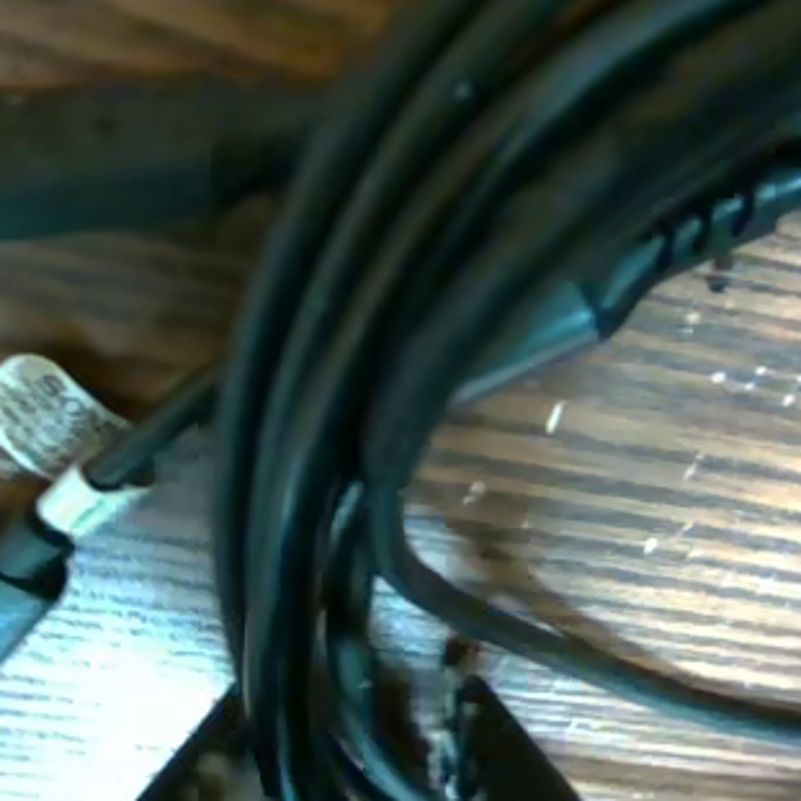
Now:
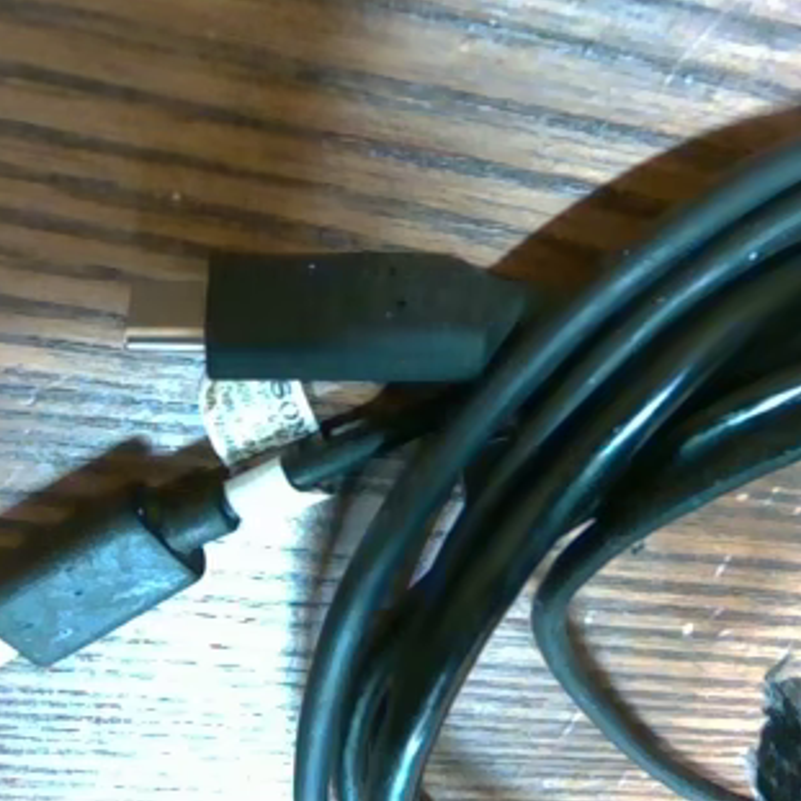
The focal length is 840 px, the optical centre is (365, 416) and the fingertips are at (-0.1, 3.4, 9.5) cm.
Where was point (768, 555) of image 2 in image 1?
[748, 455]
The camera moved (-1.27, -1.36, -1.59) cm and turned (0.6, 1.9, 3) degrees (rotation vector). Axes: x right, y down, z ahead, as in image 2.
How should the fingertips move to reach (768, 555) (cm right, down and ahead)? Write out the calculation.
Same point in image 1: (748, 455)
Lens distortion: small
Corrected for the turn = (748, 455) rotated by (-0.6, -1.9, -3) degrees = (717, 444)
Shift in y = 444 - 555 = -111 px
Pixels from centre = 444 - 416 = 28 px
Depth = (focal length * move down - pixels from centre * move ahead) / shift = (840 * (-1.36) - 28 * (-1.59)) / (-111) = (-1142.4 - (-44.52)) / (-111) = -1097.88 / (-111) = 9.9 cm
Right of the camera = (x - centre x) * depth / focal length = (768 - 365) * 9.9 / 840 = 4.7 cm
Down from the camera = (y - centre y) * depth / focal length = (555 - 416) * 9.9 / 840 = 1.6 cm
From the fingertips = (right, down, depth) - fingertips = (4.7, 1.6, 9.9) - (-0.1, 3.4, 9.5) = (4.8, -1.8, 0.4) cm
Is that point where the fingertips would close? maybe
